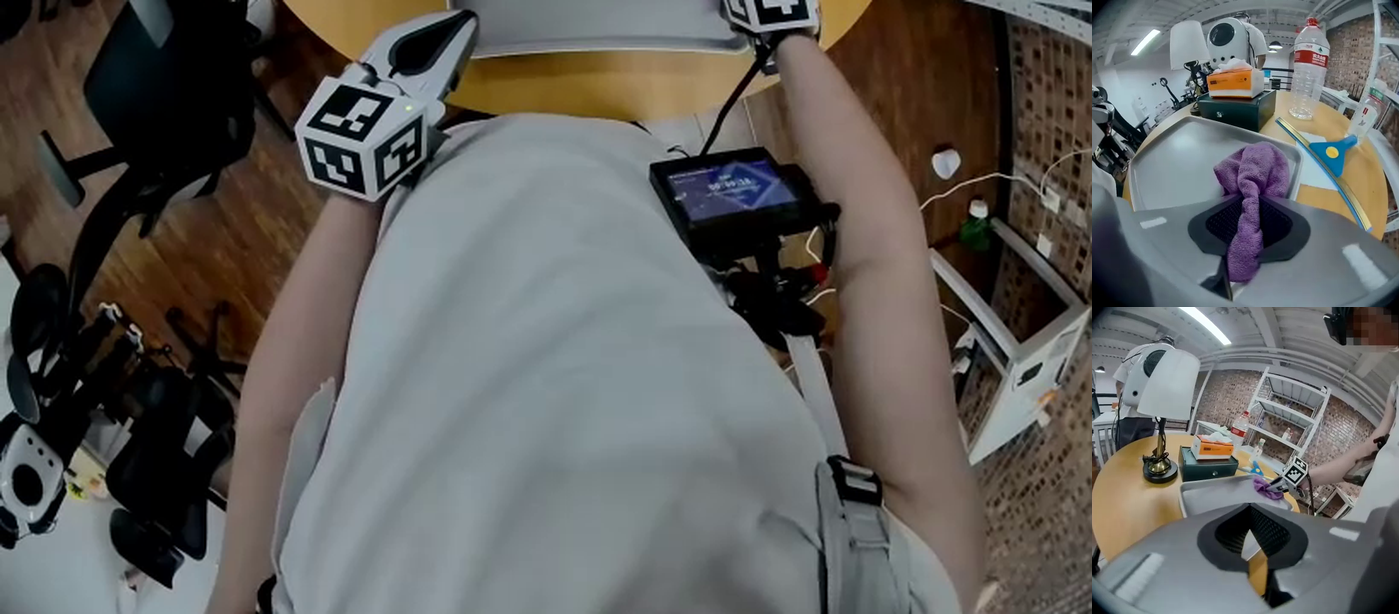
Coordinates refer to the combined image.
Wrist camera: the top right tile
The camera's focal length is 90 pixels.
Now determine: the tray @ (1175, 162) or the blue squeegee @ (1334, 152), which is farther from the camera? Tell me briefly.
the tray
What is the distance between the camera and the point at (1183, 121)? Tell me briefly.
About 284 millimetres from the camera.
which is deeper the dark green box @ (1239, 108) or the cloth @ (1252, 171)
Tell me briefly.
The dark green box, it's more distant.
what is distance of the point at (1236, 66) to the camera
Tell me briefly.
Depth: 175 millimetres.
Less than 300 millimetres between the lens and the point at (1297, 153)? Reply YES or NO.
YES
What's the camera's distance to the point at (1295, 150)? Tell me briefly.
145 millimetres from the camera.
The point at (1184, 127) — depth? Tell me briefly.
Its depth is about 271 millimetres.
